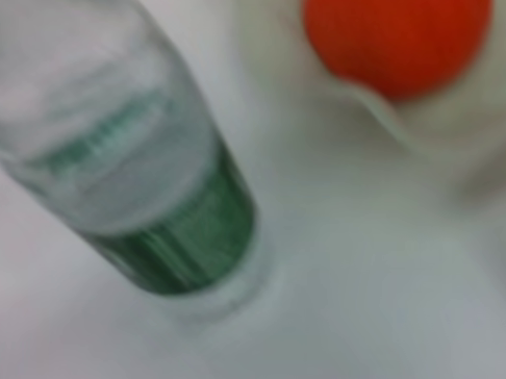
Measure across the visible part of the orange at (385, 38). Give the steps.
Actual size ≈ 7.7 cm
Endpoints: (307, 38), (483, 38)
Size in pixels = 483 - 307 = 176 px
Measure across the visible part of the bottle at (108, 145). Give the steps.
Actual size ≈ 5.4 cm
Endpoints: (25, 187), (202, 99)
Size in pixels = √((202 - 25)² + (187 - 99)²) = 198 px
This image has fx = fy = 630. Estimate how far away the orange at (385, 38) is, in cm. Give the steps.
Depth = focal length × actual size / size in pixels = 630 × 7.7 / 176 = 27.6 cm
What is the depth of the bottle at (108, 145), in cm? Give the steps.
Depth = focal length × actual size / size in pixels = 630 × 5.4 / 198 = 17.2 cm
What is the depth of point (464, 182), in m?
0.274
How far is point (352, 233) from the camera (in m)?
0.270
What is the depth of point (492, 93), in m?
0.290
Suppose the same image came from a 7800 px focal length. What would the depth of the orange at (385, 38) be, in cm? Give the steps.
Depth = focal length × actual size / size in pixels = 7800 × 7.7 / 176 = 341.2 cm
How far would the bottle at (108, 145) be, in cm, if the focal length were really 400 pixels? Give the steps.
Depth = focal length × actual size / size in pixels = 400 × 5.4 / 198 = 10.9 cm
